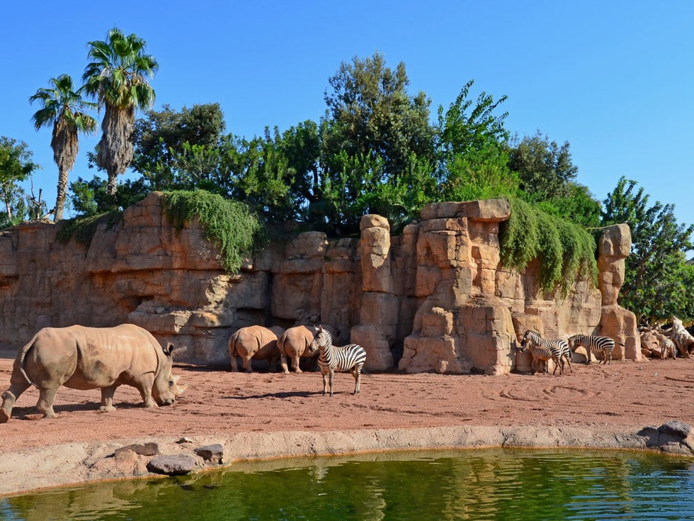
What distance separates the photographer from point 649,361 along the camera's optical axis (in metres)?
23.4

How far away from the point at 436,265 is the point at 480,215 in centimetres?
192

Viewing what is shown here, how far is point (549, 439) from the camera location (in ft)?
34.7

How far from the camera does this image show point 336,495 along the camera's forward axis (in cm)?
780

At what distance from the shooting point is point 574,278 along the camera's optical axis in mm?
23129

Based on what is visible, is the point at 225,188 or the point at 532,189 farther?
the point at 532,189

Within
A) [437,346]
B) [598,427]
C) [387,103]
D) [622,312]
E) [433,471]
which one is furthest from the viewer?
[387,103]

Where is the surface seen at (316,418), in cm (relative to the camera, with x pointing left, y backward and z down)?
(54, -1197, 279)

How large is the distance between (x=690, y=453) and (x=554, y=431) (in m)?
1.95

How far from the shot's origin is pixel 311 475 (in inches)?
344

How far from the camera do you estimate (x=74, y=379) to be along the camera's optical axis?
11.3 metres

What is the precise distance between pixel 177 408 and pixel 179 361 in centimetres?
832

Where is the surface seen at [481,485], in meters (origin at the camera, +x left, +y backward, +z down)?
(-1.64, -8.21, 2.73)

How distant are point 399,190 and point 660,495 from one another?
16.9m

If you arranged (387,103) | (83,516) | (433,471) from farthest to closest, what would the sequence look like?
(387,103) → (433,471) → (83,516)

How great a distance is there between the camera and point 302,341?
19580 millimetres

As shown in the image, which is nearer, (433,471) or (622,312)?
(433,471)

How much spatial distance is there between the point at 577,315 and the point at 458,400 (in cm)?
1094

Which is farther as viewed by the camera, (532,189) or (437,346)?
(532,189)

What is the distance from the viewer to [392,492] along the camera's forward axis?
7.93m

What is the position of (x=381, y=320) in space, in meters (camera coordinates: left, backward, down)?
(-1.03, -20.32, 1.80)

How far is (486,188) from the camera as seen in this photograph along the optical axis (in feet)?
73.5

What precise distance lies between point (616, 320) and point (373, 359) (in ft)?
32.3
